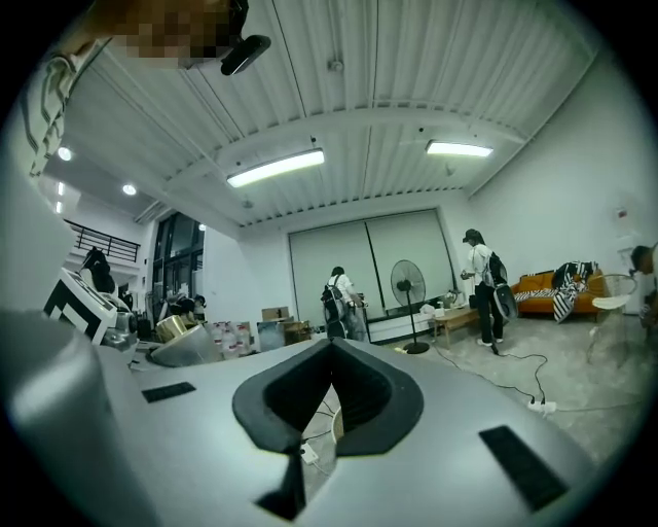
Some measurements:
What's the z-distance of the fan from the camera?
Roughly 217cm from the viewpoint.
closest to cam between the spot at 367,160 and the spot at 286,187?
It looks like the spot at 367,160 is nearer.
